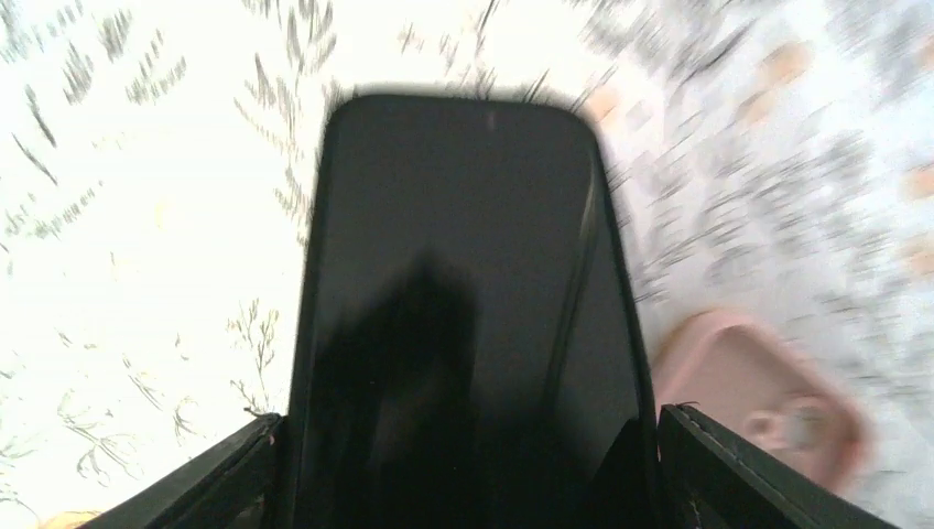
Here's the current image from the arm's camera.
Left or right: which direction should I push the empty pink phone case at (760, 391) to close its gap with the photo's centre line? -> Left
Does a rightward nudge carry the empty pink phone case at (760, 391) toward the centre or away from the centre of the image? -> Away from the centre
